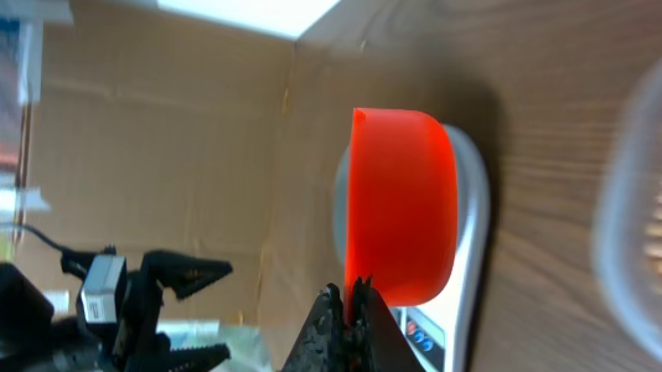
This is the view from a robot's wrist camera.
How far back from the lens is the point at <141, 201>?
Around 1.044 m.
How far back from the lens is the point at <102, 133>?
Around 0.990 m.
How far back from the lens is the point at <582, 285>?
Around 0.235 m.
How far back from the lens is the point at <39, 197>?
Around 0.981 m.
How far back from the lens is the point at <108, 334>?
Around 0.351 m.
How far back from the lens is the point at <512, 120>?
Around 0.300 m.
